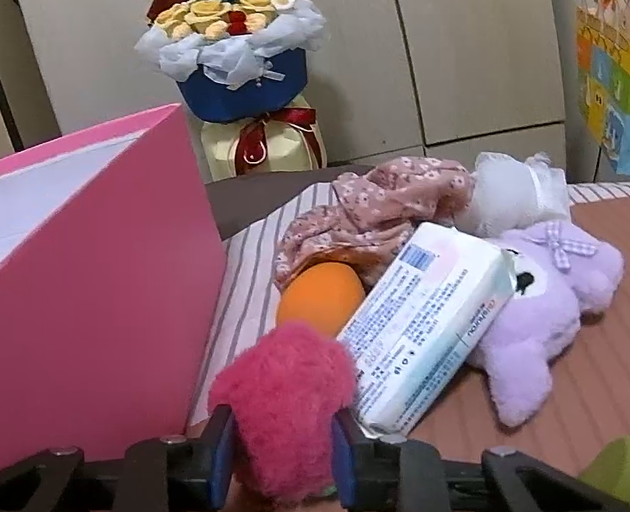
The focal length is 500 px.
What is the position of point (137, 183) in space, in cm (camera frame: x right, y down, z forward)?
(-7.0, -3.0, 19.0)

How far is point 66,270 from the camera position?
12.7cm

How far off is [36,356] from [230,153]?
2.178ft

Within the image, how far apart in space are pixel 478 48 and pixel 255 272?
2.669ft

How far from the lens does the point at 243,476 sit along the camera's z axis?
136mm

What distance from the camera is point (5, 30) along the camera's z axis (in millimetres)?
936

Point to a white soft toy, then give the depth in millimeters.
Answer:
(515, 194), 239 millimeters

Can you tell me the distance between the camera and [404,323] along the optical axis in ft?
0.57

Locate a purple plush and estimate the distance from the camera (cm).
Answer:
(542, 315), 17.5 cm

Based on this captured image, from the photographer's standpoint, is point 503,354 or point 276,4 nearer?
point 503,354

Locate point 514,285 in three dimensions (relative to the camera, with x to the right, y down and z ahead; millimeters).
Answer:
(78, 10, 184)

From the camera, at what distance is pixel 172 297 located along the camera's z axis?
0.21 meters

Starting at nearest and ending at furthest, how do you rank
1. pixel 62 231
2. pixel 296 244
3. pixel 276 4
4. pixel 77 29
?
pixel 62 231 → pixel 296 244 → pixel 276 4 → pixel 77 29

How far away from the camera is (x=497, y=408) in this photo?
161 millimetres

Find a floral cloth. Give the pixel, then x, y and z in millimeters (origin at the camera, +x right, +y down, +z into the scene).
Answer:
(374, 208), at (25, -21, 215)

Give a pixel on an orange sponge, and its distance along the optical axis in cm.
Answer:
(320, 305), 20.0 cm

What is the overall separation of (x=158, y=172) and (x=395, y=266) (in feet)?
0.37

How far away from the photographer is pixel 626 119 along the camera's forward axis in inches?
22.45

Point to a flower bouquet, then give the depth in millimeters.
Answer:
(236,66), 618 millimeters

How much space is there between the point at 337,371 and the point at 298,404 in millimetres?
19

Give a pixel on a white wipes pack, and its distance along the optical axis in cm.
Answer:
(431, 325), 16.8 cm

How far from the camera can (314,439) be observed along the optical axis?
135 mm

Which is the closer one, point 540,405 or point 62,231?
point 62,231
